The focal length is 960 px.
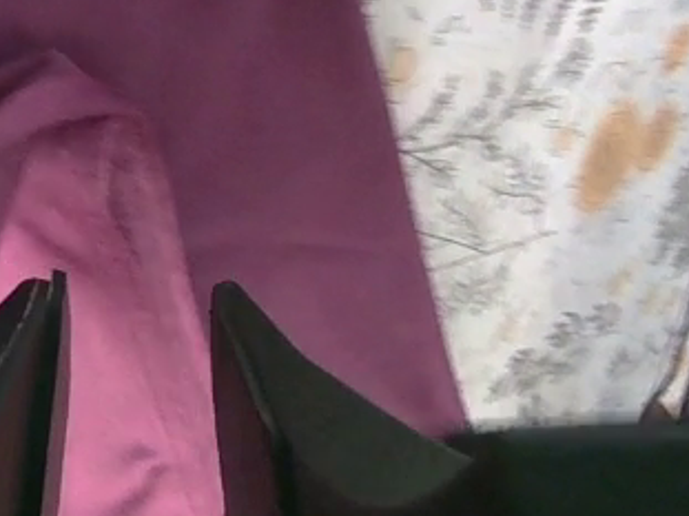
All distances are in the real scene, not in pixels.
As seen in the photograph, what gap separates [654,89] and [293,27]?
230mm

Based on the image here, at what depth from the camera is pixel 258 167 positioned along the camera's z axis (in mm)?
229

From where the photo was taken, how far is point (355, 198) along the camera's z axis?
260mm

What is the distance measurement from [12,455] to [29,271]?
0.311 ft

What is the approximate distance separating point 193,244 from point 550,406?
0.878 ft

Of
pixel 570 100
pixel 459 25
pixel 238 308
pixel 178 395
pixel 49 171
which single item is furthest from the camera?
pixel 570 100

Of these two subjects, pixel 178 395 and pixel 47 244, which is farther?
pixel 178 395

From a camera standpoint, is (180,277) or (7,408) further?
(180,277)

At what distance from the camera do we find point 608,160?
39.8cm

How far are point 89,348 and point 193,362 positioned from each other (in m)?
0.03

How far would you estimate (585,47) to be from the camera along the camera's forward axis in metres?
0.35

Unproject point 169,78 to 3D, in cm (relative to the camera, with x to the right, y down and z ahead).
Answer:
(-3.7, -3.8, 19.8)

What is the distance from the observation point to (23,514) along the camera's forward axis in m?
0.10

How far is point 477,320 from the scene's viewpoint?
365 mm

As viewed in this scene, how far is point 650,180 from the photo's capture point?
0.44 meters

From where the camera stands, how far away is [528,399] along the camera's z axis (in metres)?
0.43

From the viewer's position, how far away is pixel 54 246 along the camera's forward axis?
191mm

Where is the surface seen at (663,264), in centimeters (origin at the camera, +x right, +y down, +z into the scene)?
(14.6, 0.1, 48.9)

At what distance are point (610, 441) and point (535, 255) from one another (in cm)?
34.8

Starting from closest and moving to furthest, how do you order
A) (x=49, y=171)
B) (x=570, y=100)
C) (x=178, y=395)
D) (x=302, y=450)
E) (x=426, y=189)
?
(x=302, y=450)
(x=49, y=171)
(x=178, y=395)
(x=426, y=189)
(x=570, y=100)

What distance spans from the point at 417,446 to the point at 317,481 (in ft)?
0.05

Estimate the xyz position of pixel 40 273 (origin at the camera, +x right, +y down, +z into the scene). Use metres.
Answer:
(-0.062, 0.004, 0.189)

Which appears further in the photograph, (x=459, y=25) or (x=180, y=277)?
(x=459, y=25)
